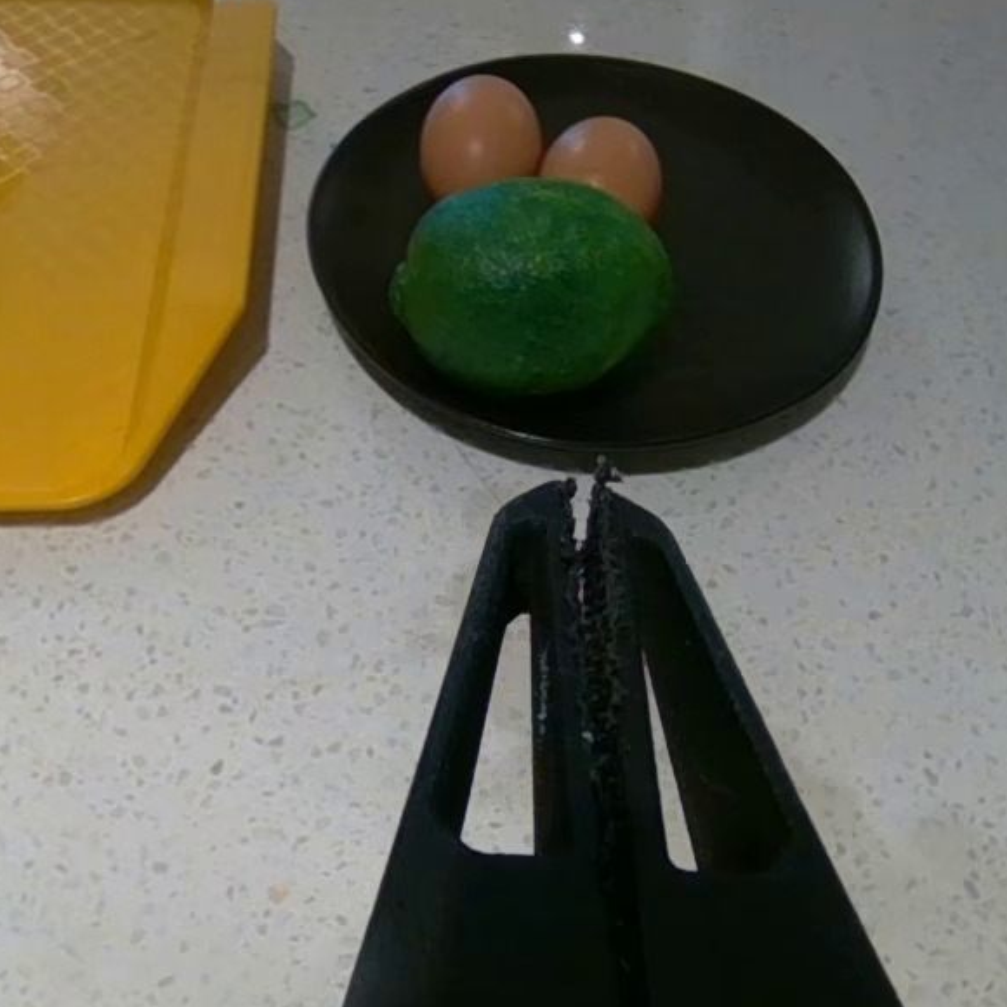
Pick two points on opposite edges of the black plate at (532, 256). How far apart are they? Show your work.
Real size ≈ 19.8 cm
Opposite edges: (311, 256), (879, 256)
Size in the image = 879 - 311 = 568 px
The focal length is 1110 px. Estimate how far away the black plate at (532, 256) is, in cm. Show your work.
Distance = focal length * real size / size in the image = 1110 * 19.8 / 568 = 38.7 cm
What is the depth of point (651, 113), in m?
0.441
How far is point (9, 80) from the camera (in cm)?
44.9
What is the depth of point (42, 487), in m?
0.343
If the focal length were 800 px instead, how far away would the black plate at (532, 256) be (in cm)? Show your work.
Distance = focal length * real size / size in the image = 800 * 19.8 / 568 = 27.9 cm
